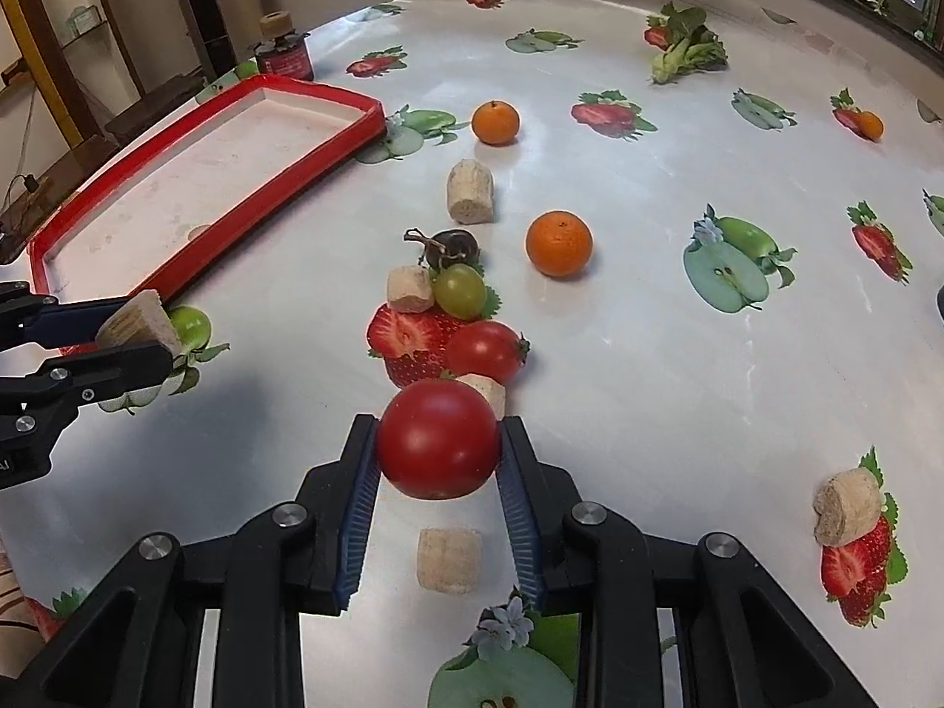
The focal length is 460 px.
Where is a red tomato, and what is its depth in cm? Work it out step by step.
Location: (437, 431)
Endpoints: (376, 439), (498, 439)
Size in the image = 498 - 376 = 122 px
Physical size ≈ 3.0 cm
Distance = focal length * physical size / size in the image = 460 * 3.0 / 122 = 11.3 cm
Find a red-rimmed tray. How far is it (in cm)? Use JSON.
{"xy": [268, 137], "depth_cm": 37.7}
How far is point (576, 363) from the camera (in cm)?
21.4
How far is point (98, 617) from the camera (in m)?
0.045
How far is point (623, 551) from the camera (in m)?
0.067
